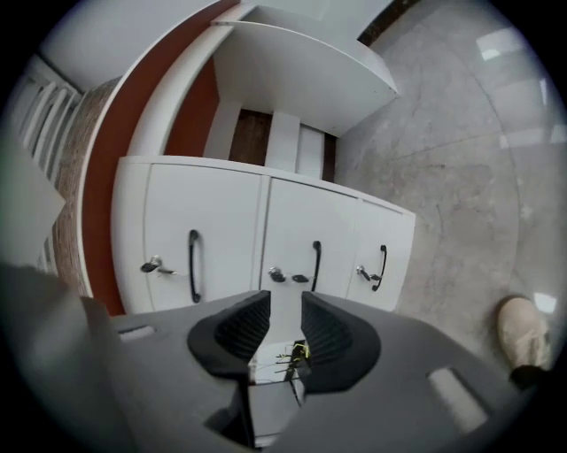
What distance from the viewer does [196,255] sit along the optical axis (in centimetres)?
17.4

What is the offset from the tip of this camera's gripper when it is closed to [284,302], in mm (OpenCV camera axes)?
(7, 89, 115)

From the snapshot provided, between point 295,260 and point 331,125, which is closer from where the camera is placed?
point 295,260

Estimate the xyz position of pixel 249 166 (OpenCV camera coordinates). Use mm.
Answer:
(-54, -87, 189)

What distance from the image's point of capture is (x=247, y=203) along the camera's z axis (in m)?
0.192

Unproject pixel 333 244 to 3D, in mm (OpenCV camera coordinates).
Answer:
(91, 38, 241)

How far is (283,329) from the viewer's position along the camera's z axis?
0.744ft

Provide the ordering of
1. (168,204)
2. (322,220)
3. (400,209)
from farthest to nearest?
(400,209) → (322,220) → (168,204)

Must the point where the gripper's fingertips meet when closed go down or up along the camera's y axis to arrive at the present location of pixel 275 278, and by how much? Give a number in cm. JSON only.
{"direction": "down", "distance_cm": 3.5}

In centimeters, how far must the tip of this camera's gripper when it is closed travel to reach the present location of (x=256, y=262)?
10.2

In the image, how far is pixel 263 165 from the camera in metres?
0.738

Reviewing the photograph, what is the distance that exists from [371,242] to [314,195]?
0.591ft

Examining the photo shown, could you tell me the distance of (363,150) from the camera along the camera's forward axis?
0.568m

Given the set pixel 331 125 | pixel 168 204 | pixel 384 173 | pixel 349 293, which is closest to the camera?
pixel 168 204

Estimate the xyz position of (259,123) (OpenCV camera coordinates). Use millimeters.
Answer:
(-161, -631, 709)

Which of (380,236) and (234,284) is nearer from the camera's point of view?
(234,284)

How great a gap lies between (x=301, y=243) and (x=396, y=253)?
0.998 ft

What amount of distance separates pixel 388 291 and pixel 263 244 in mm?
396

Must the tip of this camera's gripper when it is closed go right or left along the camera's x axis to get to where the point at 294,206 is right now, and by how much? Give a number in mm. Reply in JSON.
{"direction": "right", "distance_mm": 23}

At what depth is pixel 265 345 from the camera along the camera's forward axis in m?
0.216

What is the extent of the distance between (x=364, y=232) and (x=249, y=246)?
236mm

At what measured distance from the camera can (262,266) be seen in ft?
0.676

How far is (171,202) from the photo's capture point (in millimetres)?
159

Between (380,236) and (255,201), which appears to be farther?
(380,236)

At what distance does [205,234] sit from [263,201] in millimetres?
98

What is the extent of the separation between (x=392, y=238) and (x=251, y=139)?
0.839 m

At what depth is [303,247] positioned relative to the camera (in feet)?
0.733
